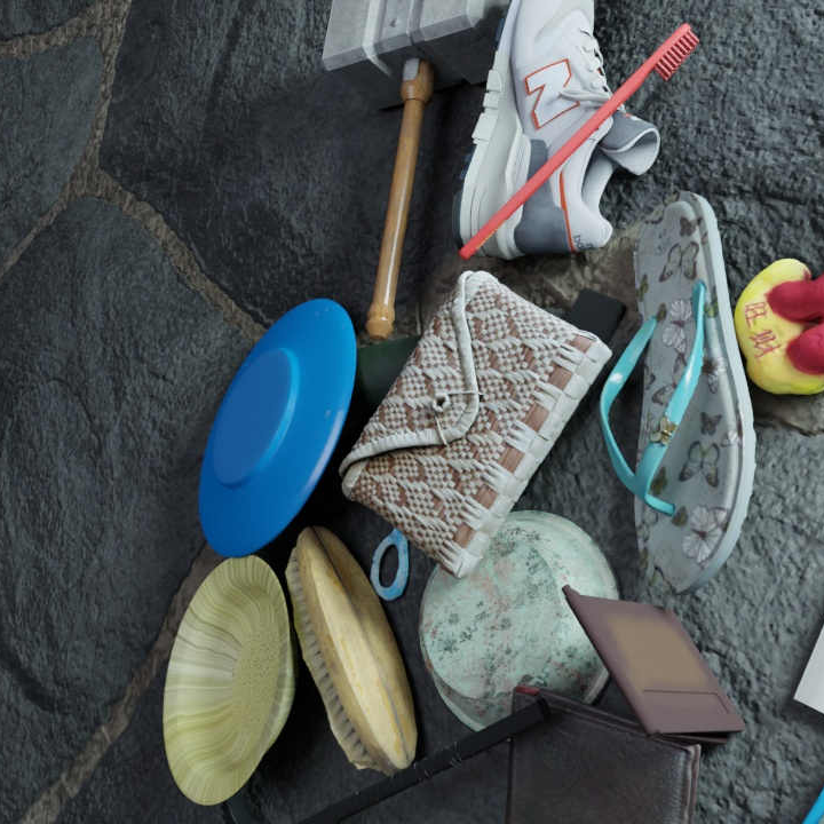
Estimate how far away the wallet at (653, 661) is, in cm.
59.0
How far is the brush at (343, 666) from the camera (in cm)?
75.6
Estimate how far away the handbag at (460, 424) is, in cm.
70.5
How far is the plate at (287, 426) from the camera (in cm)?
85.1
